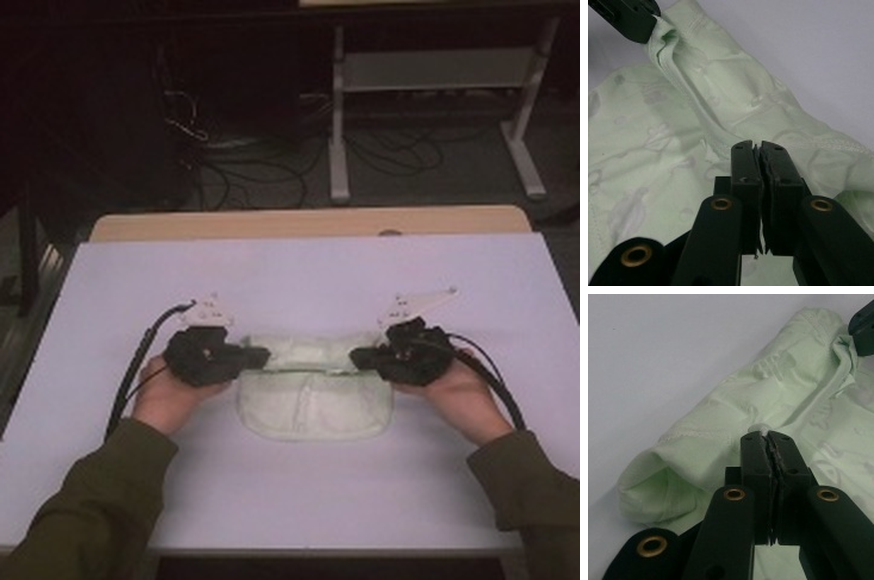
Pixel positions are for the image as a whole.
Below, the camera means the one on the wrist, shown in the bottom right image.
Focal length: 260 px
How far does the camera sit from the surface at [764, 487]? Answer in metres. Around 0.075 metres.
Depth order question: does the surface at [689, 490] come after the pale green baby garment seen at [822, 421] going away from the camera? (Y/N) N.
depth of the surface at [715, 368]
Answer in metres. Around 0.202 metres.
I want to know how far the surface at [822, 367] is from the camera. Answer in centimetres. About 17.0 centimetres.
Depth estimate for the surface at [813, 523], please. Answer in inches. I'd estimate 2.5 inches.
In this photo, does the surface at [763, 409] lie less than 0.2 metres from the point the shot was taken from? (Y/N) Y.
